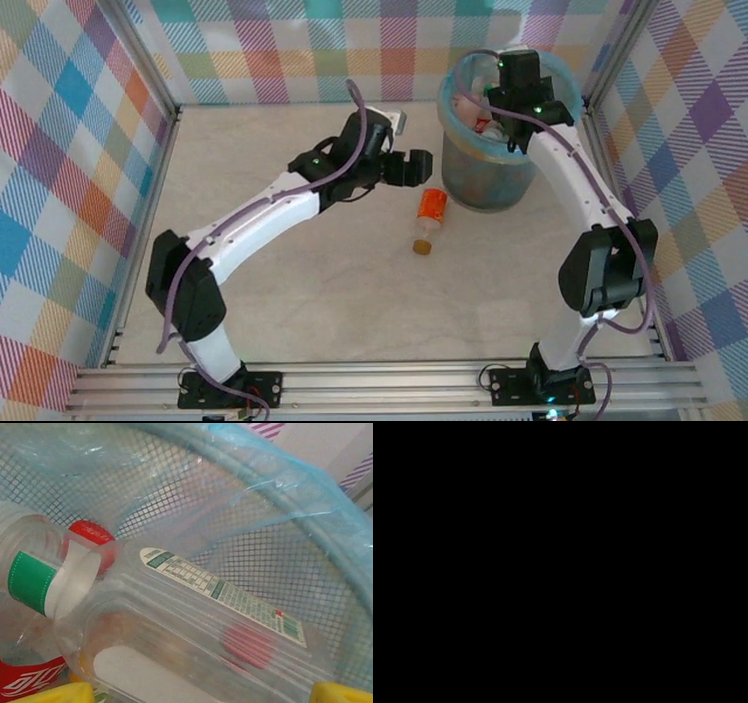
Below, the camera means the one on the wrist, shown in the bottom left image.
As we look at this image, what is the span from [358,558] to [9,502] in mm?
164

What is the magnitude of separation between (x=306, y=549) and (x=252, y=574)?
0.114 feet

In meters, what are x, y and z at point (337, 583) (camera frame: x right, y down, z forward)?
(0.073, 0.010, 0.148)

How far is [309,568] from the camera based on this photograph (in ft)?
0.510

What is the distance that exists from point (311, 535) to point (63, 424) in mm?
119

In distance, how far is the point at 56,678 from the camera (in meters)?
0.214

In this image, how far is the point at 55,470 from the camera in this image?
0.149m

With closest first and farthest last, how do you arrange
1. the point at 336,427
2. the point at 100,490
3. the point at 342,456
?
1. the point at 100,490
2. the point at 336,427
3. the point at 342,456

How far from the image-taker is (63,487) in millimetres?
158

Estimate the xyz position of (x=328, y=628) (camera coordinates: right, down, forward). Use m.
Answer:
(0.072, 0.033, 0.155)

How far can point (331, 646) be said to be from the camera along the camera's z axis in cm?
15.4

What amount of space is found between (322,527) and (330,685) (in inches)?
3.30

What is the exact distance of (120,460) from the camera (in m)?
0.149

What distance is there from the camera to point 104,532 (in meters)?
0.182

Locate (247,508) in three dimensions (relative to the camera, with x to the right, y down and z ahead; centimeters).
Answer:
(3.0, -2.7, 15.8)

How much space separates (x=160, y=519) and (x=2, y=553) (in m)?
0.077

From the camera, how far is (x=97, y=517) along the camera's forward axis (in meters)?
0.177

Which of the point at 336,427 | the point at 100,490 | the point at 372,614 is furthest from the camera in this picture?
the point at 336,427

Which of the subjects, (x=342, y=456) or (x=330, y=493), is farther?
(x=342, y=456)

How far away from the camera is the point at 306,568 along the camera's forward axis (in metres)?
0.156

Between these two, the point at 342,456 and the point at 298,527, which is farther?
the point at 342,456

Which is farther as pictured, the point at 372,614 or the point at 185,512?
the point at 185,512

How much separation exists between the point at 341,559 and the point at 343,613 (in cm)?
2.6
